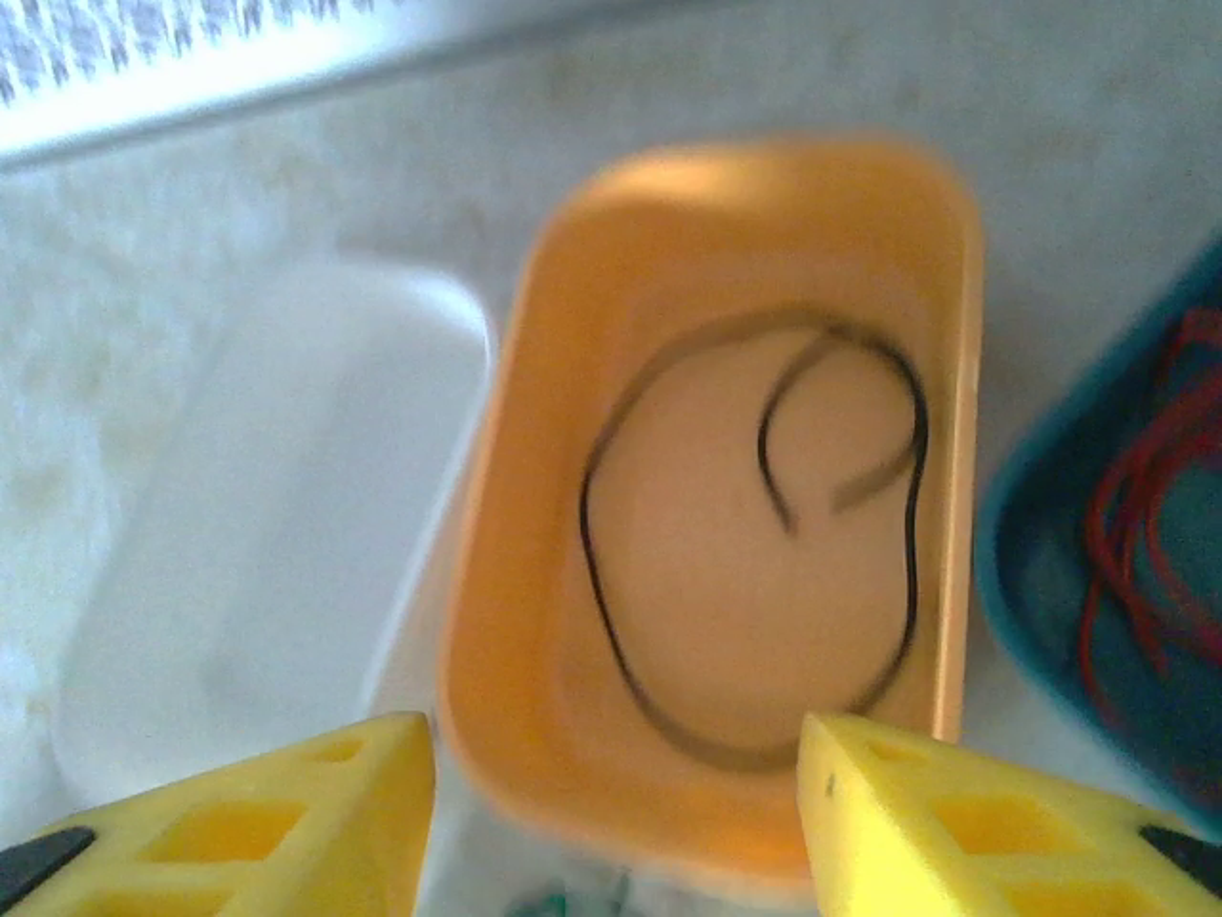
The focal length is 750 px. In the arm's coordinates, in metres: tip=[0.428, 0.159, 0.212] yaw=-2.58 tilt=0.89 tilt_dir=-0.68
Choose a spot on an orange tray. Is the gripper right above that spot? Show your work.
Orange tray: at (955, 230)
Going straight down, the gripper lands at: (817, 755)
Gap right in the image: about 0.069 m
Gap up in the image: about 0.160 m
Image right, in the arm's axes = (cos(yaw), sin(yaw)) = (cos(-2.58), sin(-2.58)) = (-0.846, -0.533)
Image up, in the arm's axes = (-sin(yaw), cos(yaw)) = (0.533, -0.846)
Move = gap right * image right + gap up * image up = 0.069 * (-0.846, -0.533) + 0.160 * (0.533, -0.846) = (0.027, -0.172) m
Target = tip + move = (0.428, 0.159) + (0.027, -0.172) = (0.455, -0.013) m
Length of the move = sqrt(0.027^2 + (-0.172)^2) = 0.174 m
Lined up (within 0.02 m)? 0.174 >= 0.02, so no
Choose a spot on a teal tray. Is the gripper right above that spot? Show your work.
Teal tray: at (1032, 574)
Going straight down, the gripper lands at: (817, 755)
Gap right in the image: about 0.078 m
Gap up in the image: about 0.057 m
Image right, in the arm's axes = (cos(yaw), sin(yaw)) = (cos(-2.58), sin(-2.58)) = (-0.846, -0.533)
Image up, in the arm's axes = (-sin(yaw), cos(yaw)) = (0.533, -0.846)
Move = gap right * image right + gap up * image up = 0.078 * (-0.846, -0.533) + 0.057 * (0.533, -0.846) = (-0.036, -0.090) m
Target = tip + move = (0.428, 0.159) + (-0.036, -0.090) = (0.392, 0.069) m
Length of the move = sqrt((-0.036)^2 + (-0.090)^2) = 0.097 m
Lined up (within 0.02 m)? 0.097 >= 0.02, so no
